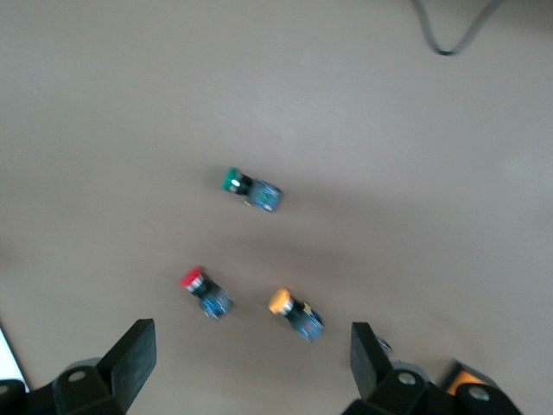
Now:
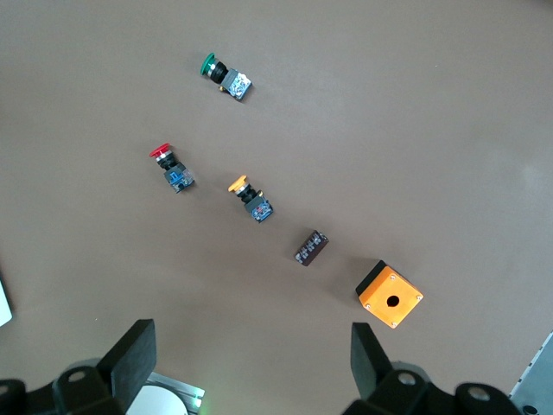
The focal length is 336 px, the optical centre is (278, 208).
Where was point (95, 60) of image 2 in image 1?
[109, 189]
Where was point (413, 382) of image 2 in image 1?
on the gripper
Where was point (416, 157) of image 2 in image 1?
[482, 243]
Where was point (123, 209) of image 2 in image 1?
[159, 337]
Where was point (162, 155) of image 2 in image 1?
[194, 282]
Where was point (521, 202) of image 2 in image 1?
out of view
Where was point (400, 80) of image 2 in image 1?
[451, 161]
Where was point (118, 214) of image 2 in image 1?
[155, 343]
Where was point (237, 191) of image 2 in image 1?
[281, 310]
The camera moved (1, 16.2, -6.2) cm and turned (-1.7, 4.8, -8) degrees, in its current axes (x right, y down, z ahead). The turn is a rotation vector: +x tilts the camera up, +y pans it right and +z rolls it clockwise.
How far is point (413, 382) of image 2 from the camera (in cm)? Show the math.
Same point in image 1: it moves with the camera, so can't triangulate
Estimated depth ≈ 10.2 cm
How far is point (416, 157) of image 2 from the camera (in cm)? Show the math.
Same point in image 1: (482, 243)
Lens distortion: small
Without the rotation = (482, 243) rotated by (1.7, -4.8, 8) degrees = (439, 256)
Parallax in y = 256 - 157 = 99 px
Pixels from centre = 256 - 208 = 48 px
Depth = (focal length · move down - pixels from centre · move ahead) / parallax = (336 · 16.2 - 48 · (-6.2)) / 99 = (5443.2 - (-297.6)) / 99 = 5740.8 / 99 = 58.0 cm
